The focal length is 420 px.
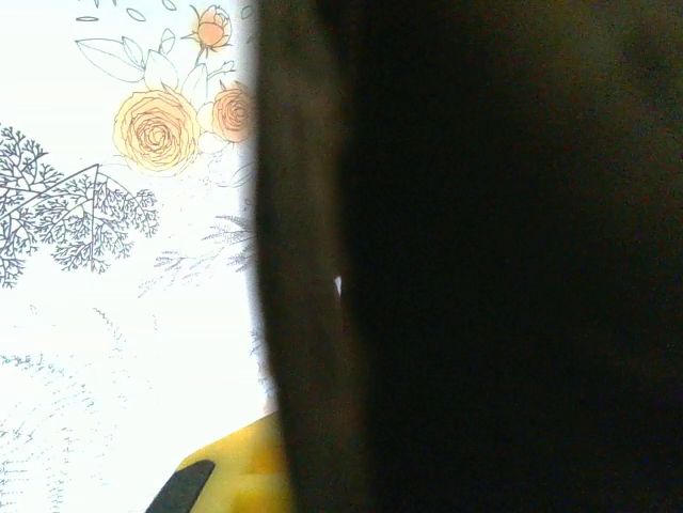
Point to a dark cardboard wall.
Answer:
(480, 257)

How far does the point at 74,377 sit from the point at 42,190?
86mm

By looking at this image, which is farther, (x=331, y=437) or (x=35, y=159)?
(x=35, y=159)

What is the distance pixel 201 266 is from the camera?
0.22 m

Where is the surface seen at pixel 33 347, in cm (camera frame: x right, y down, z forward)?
(-13.0, 3.8, 17.2)

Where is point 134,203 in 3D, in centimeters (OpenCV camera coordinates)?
(-9.5, -2.4, 18.7)

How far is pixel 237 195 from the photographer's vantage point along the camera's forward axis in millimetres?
226

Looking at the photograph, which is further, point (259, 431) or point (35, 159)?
point (35, 159)

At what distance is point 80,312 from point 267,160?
0.382 feet

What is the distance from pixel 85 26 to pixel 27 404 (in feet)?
0.51

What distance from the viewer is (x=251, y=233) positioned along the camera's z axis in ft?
0.79

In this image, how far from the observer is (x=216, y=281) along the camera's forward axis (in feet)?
0.76

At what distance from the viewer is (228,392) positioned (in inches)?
10.22

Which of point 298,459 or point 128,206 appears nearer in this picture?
point 298,459

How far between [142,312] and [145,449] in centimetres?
8.1

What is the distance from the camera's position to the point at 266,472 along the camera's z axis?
0.06 meters

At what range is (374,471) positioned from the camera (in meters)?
0.06

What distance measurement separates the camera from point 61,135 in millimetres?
160
